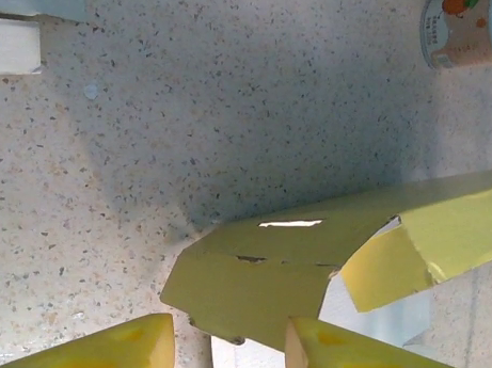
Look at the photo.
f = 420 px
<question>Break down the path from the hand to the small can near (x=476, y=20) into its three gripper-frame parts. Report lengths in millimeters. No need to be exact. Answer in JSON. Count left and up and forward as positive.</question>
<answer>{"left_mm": -209, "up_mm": 38, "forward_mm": 314}</answer>
